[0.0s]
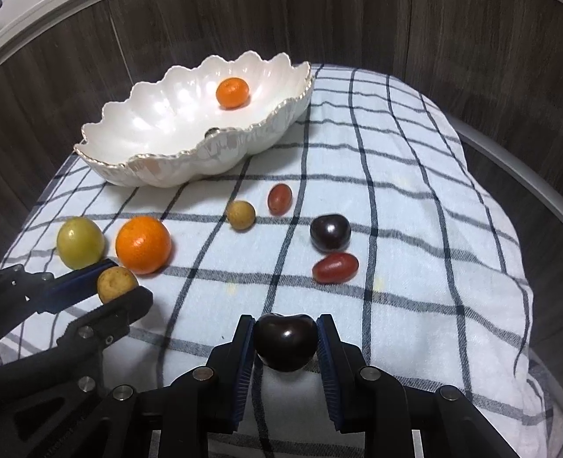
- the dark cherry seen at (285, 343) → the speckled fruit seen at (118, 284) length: 94 mm
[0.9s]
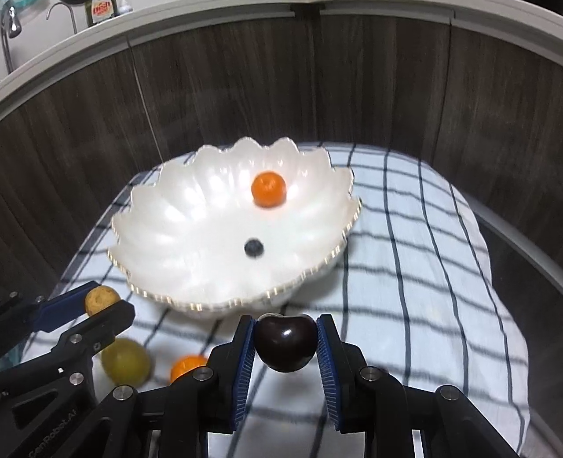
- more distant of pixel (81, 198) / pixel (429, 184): pixel (81, 198)
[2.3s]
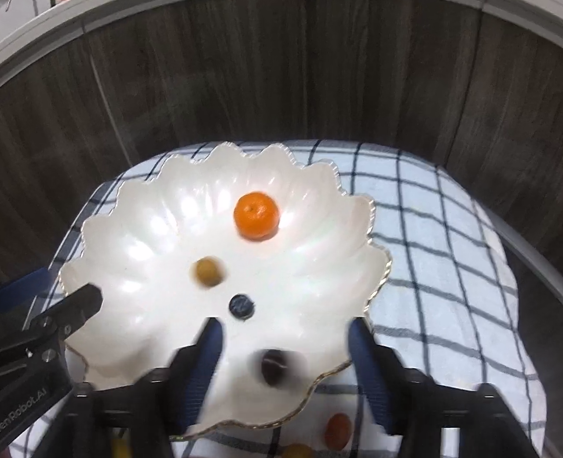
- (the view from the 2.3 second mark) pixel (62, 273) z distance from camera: 185 mm
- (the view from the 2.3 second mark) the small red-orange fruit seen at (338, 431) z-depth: 147 mm
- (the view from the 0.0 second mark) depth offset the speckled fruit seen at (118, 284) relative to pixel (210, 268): -66 mm
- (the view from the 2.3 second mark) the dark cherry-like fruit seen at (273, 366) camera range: 184 mm
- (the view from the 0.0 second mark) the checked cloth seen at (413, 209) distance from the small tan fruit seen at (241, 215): 137 mm
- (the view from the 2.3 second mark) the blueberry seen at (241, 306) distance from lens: 216 mm
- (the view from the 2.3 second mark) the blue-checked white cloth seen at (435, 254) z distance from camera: 255 mm
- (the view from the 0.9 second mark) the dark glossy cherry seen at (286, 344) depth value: 104 mm
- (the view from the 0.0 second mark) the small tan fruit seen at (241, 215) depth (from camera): 200 mm
